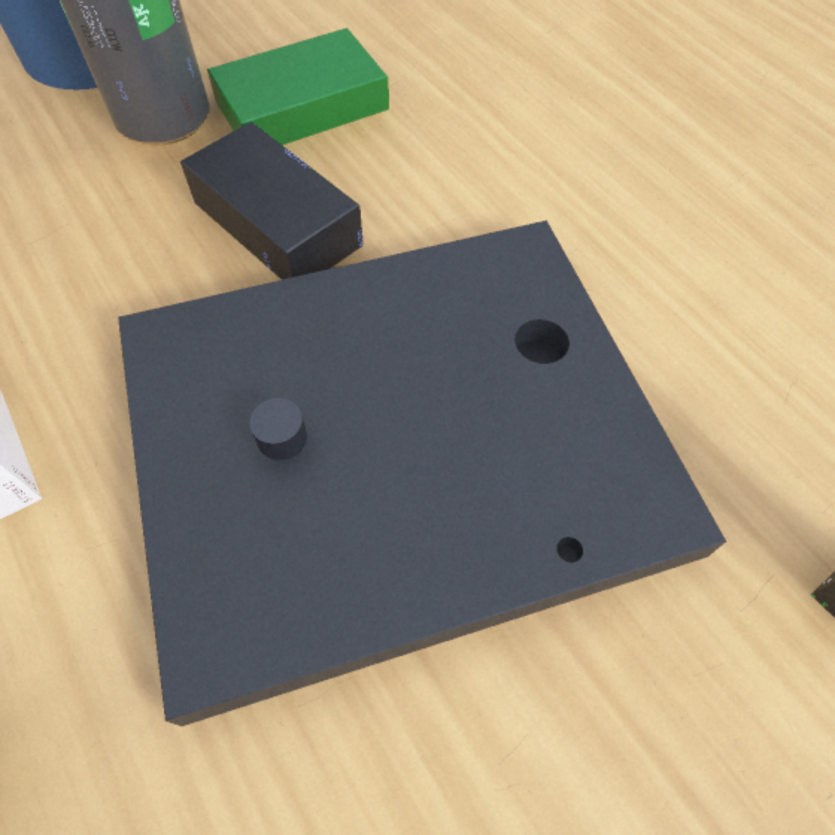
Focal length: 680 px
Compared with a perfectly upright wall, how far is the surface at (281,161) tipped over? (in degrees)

90°

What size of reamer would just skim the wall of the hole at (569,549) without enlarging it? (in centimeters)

1 cm

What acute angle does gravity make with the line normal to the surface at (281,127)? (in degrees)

90°

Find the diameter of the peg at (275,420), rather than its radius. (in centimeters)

2 cm

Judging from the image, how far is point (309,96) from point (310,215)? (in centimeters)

9 cm

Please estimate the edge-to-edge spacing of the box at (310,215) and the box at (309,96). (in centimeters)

1 cm

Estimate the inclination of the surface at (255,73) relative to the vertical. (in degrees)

90°

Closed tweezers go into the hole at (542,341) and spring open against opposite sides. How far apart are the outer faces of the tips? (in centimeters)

2 cm

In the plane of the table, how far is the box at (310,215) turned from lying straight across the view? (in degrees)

46°

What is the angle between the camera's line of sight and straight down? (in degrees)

30°

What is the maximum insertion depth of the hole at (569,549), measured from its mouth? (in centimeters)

1 cm

